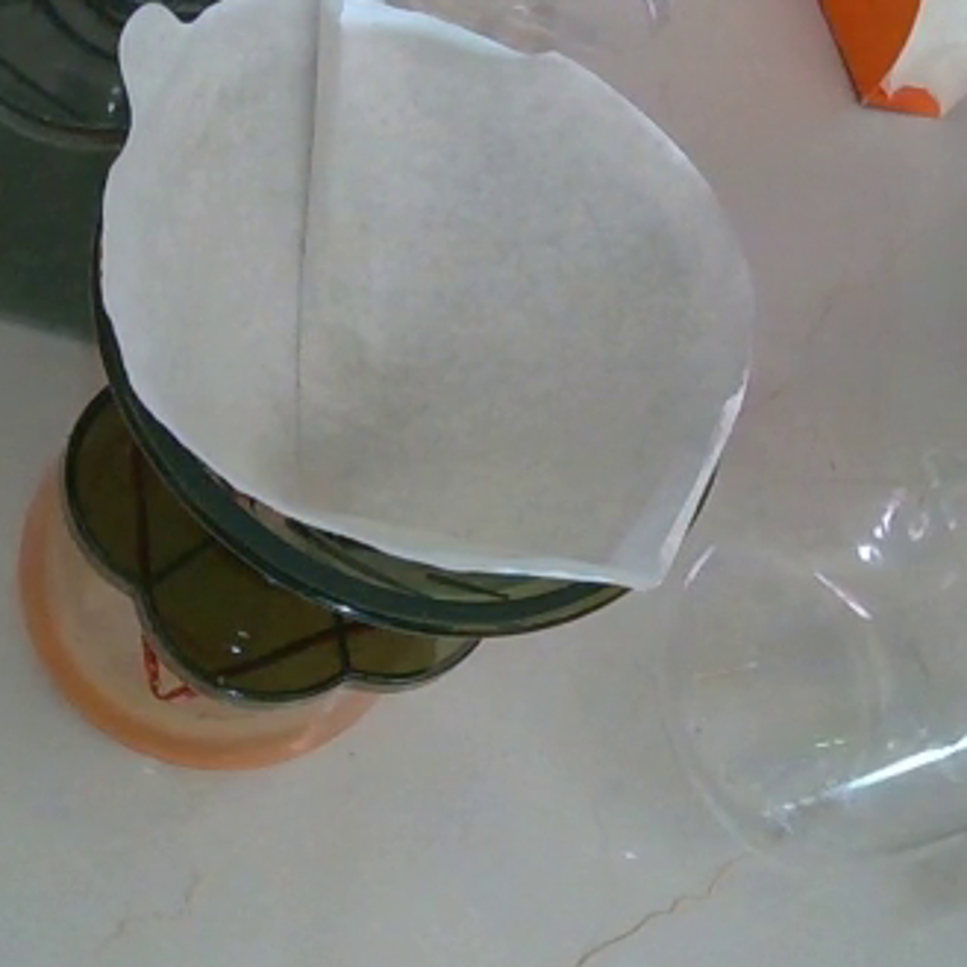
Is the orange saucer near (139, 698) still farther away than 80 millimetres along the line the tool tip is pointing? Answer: Yes
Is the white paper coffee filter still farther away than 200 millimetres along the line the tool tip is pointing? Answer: No
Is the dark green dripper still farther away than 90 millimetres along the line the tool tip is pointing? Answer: No
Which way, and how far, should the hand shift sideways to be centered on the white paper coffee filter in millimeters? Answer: 19 millimetres left
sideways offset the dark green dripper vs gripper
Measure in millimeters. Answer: 24 millimetres left
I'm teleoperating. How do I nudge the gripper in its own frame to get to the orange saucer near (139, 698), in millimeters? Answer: 95 millimetres left, then 130 millimetres down, then 151 millimetres forward
